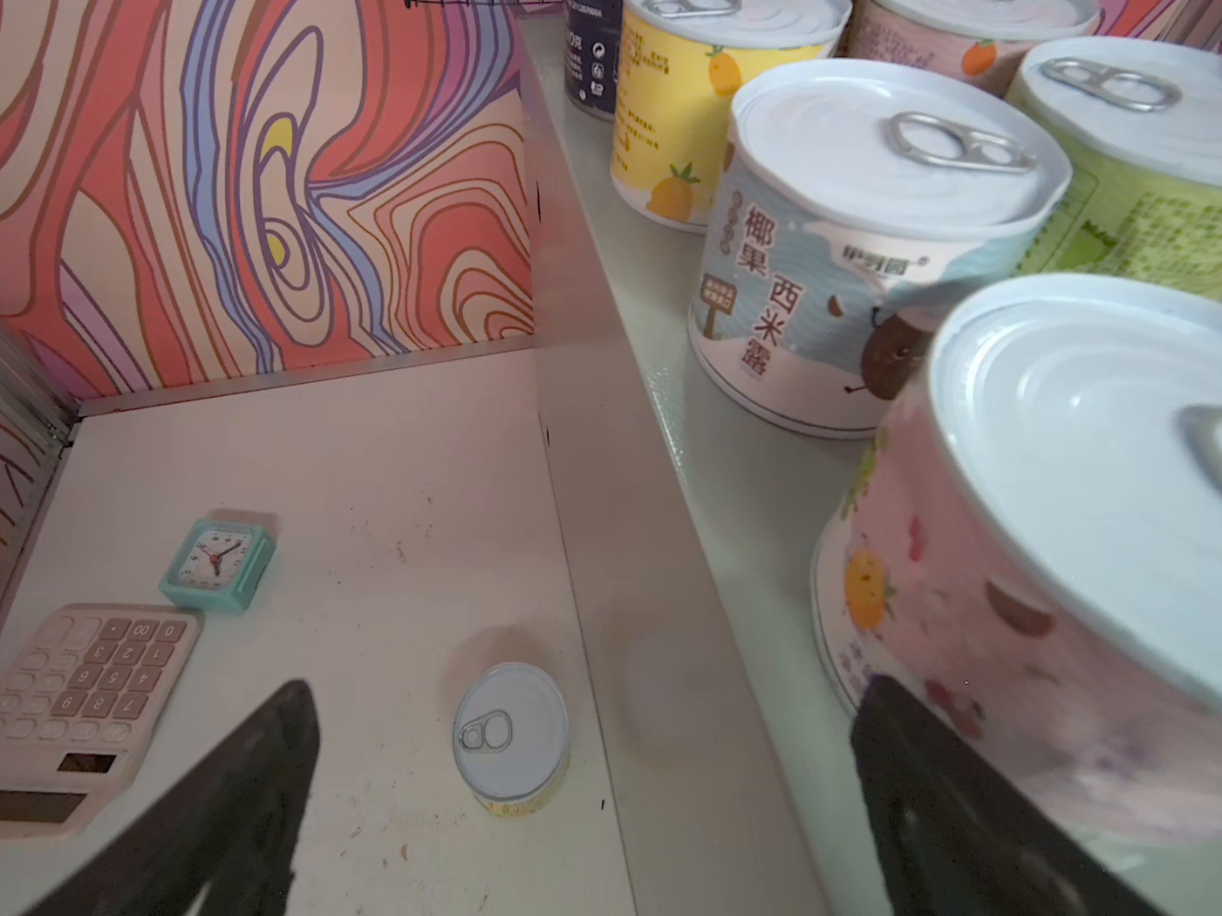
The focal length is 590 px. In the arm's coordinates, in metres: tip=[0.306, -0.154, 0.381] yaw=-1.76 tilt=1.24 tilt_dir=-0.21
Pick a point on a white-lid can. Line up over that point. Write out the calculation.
White-lid can: pixel (512, 714)
Spot straight below the gripper: below the image
Error right in the image: about -0.027 m
Error up in the image: about 0.091 m
Image right, in the arm's axes = (cos(yaw), sin(yaw)) = (cos(-1.76), sin(-1.76)) = (-0.188, -0.982)
Image up, in the arm's axes = (-sin(yaw), cos(yaw)) = (0.982, -0.188)
Move = error right * image right + error up * image up = -0.027 * (-0.188, -0.982) + 0.091 * (0.982, -0.188) = (0.094, 0.009) m
Target = tip + move = (0.306, -0.154) + (0.094, 0.009) = (0.400, -0.145) m
Distance to move = sqrt(0.094^2 + 0.009^2) = 0.094 m
Lined up already (within 0.02 m)? 0.094 >= 0.02, so no
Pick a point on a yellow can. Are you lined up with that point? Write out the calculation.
Yellow can: pixel (721, 16)
Spot straight below the gripper: below the image
Error right in the image: about 0.044 m
Error up in the image: about 0.179 m
Image right, in the arm's axes = (cos(yaw), sin(yaw)) = (cos(-1.76), sin(-1.76)) = (-0.188, -0.982)
Image up, in the arm's axes = (-sin(yaw), cos(yaw)) = (0.982, -0.188)
Move = error right * image right + error up * image up = 0.044 * (-0.188, -0.982) + 0.179 * (0.982, -0.188) = (0.168, -0.077) m
Target = tip + move = (0.306, -0.154) + (0.168, -0.077) = (0.474, -0.231) m
Distance to move = sqrt(0.168^2 + (-0.077)^2) = 0.185 m
Lined up (within 0.02 m)? 0.185 >= 0.02, so no
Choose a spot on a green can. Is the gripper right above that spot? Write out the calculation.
Green can: pixel (1210, 158)
Spot straight below the gripper: below the image
Error right in the image: about 0.149 m
Error up in the image: about 0.102 m
Image right, in the arm's axes = (cos(yaw), sin(yaw)) = (cos(-1.76), sin(-1.76)) = (-0.188, -0.982)
Image up, in the arm's axes = (-sin(yaw), cos(yaw)) = (0.982, -0.188)
Move = error right * image right + error up * image up = 0.149 * (-0.188, -0.982) + 0.102 * (0.982, -0.188) = (0.072, -0.165) m
Target = tip + move = (0.306, -0.154) + (0.072, -0.165) = (0.378, -0.319) m
Distance to move = sqrt(0.072^2 + (-0.165)^2) = 0.180 m
Lined up (within 0.02 m)? 0.180 >= 0.02, so no
